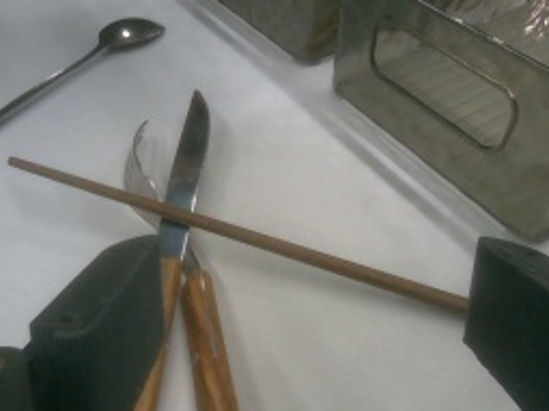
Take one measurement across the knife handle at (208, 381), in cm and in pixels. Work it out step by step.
Actual span ≈ 1.3 cm
Edge pixels: (195, 383), (231, 378)
Span in the image = √((231 - 195)² + (383 - 378)²) = 36 px
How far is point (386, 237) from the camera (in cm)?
21.7
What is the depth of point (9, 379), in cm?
6.1
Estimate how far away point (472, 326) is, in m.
0.096
